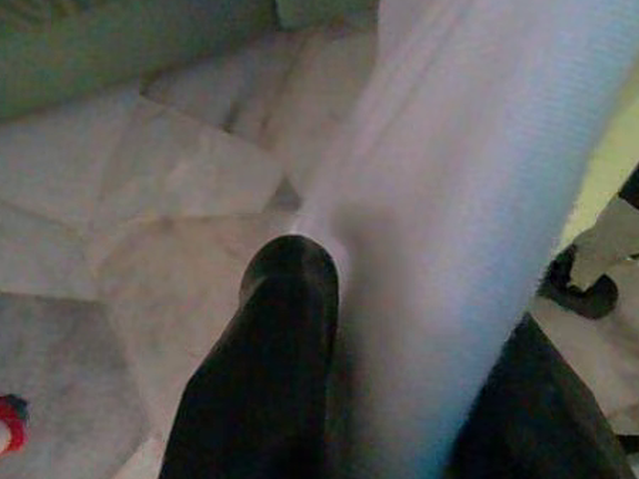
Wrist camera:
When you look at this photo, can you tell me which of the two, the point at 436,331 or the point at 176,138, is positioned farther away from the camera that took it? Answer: The point at 176,138.
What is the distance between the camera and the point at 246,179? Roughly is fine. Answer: 803 mm.
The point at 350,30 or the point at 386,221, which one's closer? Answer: The point at 386,221.
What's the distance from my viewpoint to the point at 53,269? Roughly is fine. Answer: 780 mm.
